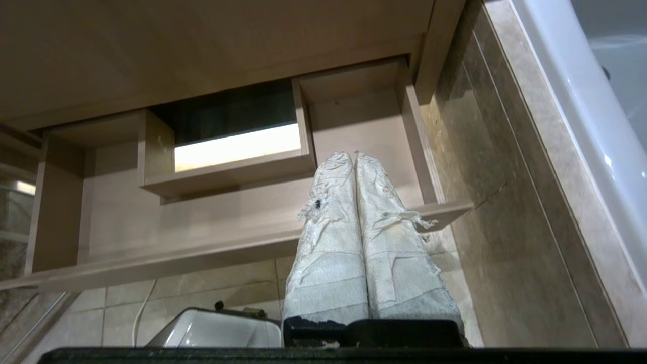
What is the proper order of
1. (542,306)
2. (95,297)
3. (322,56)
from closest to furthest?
(542,306) < (322,56) < (95,297)

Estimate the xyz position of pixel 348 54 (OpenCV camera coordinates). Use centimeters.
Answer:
(5.2, -27.9, 70.6)

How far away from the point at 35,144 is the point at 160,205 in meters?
0.350

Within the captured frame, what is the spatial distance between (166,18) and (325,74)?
0.365 metres

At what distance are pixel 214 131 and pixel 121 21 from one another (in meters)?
0.449

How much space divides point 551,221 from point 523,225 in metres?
0.083

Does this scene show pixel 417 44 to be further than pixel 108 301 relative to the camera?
No

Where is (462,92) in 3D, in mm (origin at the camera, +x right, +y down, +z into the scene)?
(313, -205, 732)

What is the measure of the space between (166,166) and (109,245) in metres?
0.255

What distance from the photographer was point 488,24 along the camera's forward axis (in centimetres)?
56.9

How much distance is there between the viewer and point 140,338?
1.015 metres

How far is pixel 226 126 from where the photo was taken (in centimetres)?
96.5

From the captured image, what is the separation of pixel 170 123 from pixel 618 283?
1024 millimetres

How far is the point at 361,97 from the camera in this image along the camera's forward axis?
89.9 cm

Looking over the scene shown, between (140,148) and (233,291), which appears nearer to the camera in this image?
(140,148)

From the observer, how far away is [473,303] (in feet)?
3.030

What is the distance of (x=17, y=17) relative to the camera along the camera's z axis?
1.616 feet

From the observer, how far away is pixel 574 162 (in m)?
0.460

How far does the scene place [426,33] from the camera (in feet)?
2.204

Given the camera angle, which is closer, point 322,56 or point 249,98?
point 322,56

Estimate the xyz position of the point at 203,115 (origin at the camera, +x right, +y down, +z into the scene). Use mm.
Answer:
(-366, -206, 985)

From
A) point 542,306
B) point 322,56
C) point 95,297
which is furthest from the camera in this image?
point 95,297

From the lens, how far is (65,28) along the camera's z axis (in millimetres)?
522
